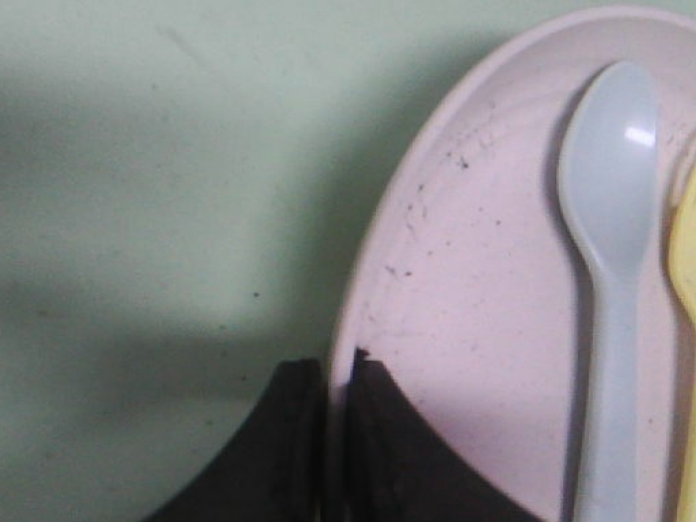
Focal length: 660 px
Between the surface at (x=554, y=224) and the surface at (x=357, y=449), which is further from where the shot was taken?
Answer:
The surface at (x=554, y=224) is the more distant one.
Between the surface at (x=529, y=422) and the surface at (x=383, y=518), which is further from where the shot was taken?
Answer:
The surface at (x=529, y=422) is the more distant one.
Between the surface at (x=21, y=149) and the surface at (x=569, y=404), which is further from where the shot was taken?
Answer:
The surface at (x=569, y=404) is the more distant one.
